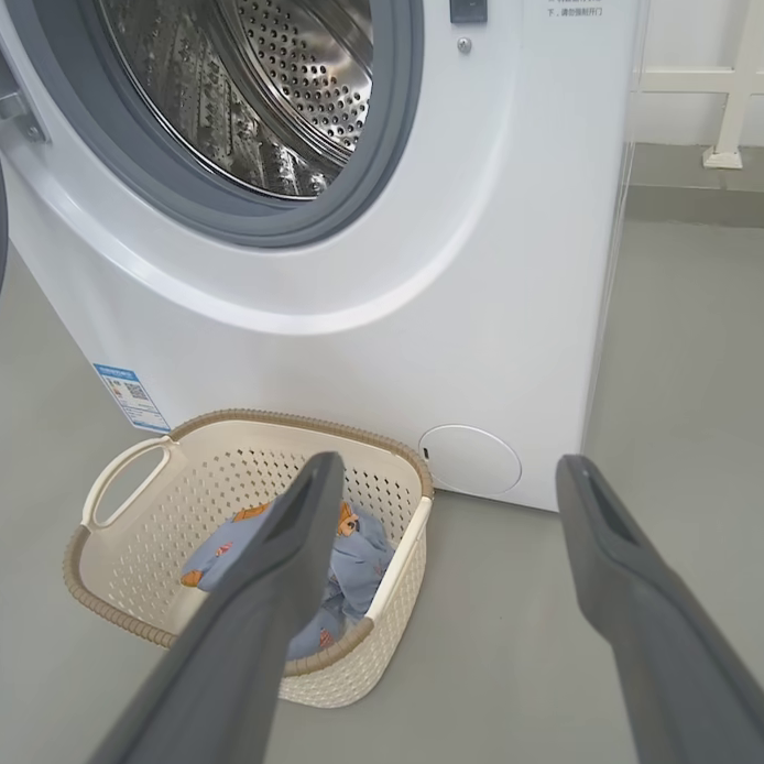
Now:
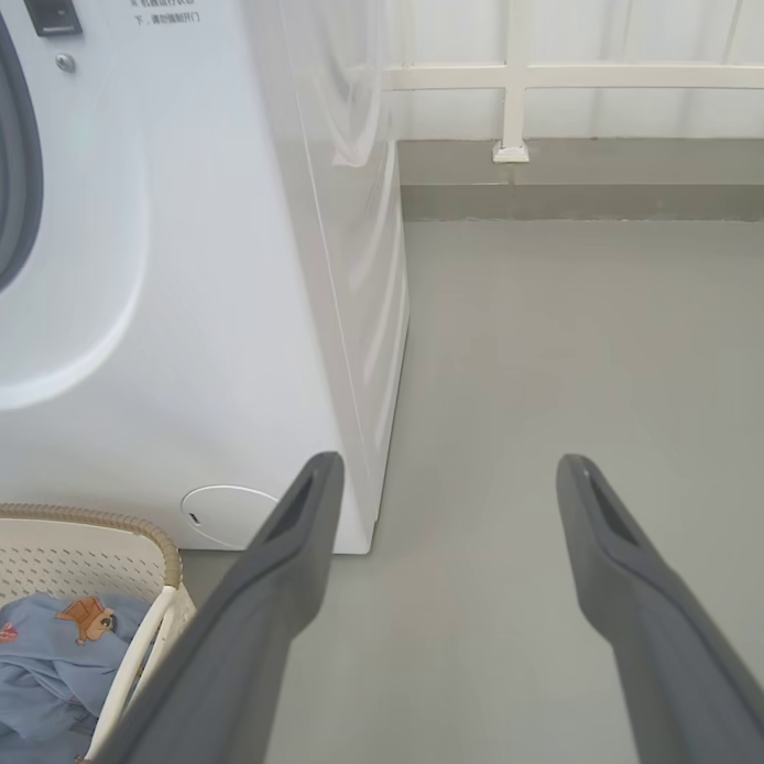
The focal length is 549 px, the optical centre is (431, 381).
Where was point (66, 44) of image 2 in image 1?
[470, 30]
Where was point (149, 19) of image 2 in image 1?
[559, 12]
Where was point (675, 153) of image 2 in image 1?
out of view
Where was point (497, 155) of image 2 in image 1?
[708, 160]
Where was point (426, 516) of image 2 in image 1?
[625, 494]
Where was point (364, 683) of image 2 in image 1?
[565, 628]
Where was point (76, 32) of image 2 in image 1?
[481, 21]
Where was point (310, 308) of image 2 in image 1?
[607, 271]
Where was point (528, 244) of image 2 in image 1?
[734, 252]
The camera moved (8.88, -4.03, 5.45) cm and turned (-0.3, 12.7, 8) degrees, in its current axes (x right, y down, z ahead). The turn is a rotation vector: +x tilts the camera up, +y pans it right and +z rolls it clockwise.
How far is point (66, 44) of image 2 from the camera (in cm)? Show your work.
In image 1: (470, 30)
Lens distortion: too large to triangulate
Depth by eye: about 23.2 cm
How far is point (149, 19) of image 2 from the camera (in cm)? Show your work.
In image 1: (559, 12)
Lens distortion: too large to triangulate
Depth by eye: about 21.1 cm
